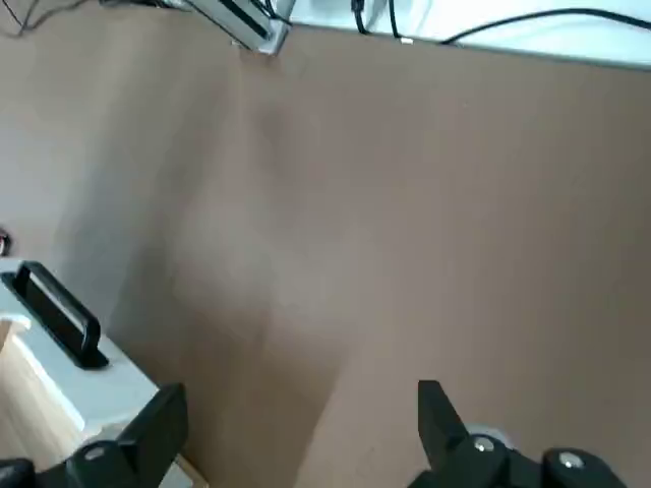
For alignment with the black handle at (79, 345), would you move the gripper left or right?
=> Easy: left.
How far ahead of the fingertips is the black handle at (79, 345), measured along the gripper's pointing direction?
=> I'd say 213 millimeters.
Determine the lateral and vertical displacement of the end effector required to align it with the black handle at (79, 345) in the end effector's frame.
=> You'd move 230 millimeters to the left and 66 millimeters down.
